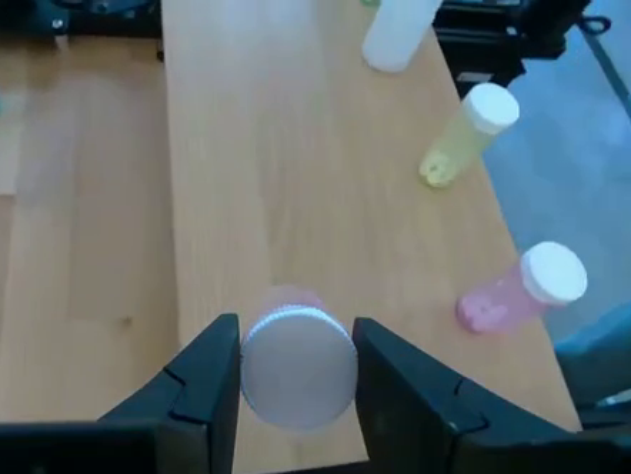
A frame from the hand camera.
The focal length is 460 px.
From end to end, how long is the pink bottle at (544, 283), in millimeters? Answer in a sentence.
The longest measurement of the pink bottle at (544, 283) is around 64 mm.
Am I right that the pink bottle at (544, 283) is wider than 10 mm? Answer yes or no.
Yes
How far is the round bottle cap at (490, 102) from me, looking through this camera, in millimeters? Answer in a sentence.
The distance between the lens and the round bottle cap at (490, 102) is 228 mm.
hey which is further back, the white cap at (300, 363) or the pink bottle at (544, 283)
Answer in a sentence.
Between the white cap at (300, 363) and the pink bottle at (544, 283), the object deeper in the scene is the pink bottle.
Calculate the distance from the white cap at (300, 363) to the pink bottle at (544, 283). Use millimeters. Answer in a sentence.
Measured in 3D, the distance from the white cap at (300, 363) to the pink bottle at (544, 283) is 140 mm.
